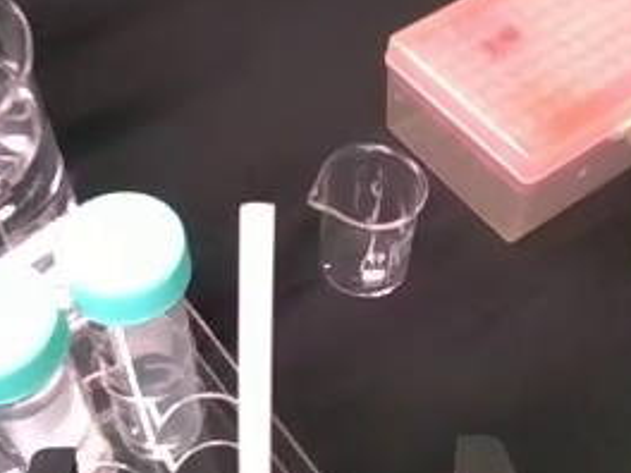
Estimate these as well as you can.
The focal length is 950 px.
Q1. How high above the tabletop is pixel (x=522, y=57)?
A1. 0.054 m

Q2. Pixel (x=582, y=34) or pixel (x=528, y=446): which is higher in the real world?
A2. Pixel (x=582, y=34)

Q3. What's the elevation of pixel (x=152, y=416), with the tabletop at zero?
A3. 0.056 m

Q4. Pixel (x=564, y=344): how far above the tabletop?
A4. 0.000 m

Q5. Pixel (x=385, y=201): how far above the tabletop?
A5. 0.028 m

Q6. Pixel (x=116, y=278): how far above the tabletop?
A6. 0.123 m

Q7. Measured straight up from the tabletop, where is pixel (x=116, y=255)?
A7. 0.123 m

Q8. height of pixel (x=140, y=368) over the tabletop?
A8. 0.086 m

